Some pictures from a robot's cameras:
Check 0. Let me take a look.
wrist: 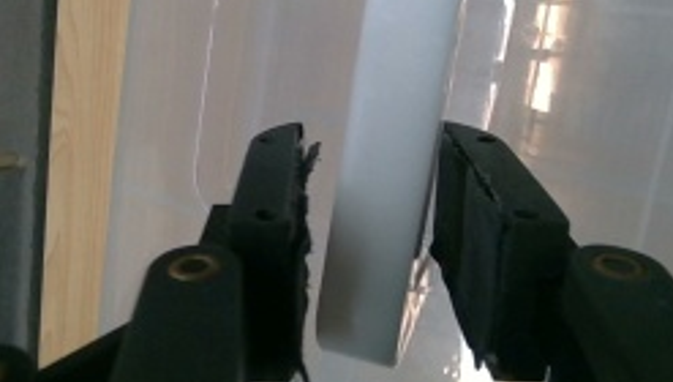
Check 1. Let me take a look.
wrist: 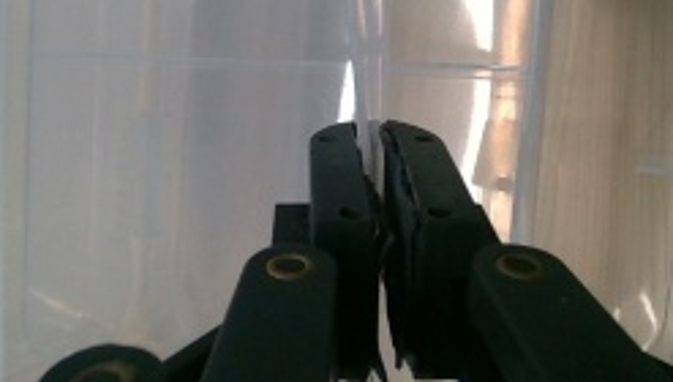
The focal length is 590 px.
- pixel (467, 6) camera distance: 0.266 meters
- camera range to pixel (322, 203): 0.087 meters
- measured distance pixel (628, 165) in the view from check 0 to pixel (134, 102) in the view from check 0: 0.308 meters
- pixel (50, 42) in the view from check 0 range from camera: 1.332 meters
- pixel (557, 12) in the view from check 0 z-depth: 0.271 meters
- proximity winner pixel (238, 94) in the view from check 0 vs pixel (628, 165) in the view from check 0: pixel (628, 165) in the view from check 0
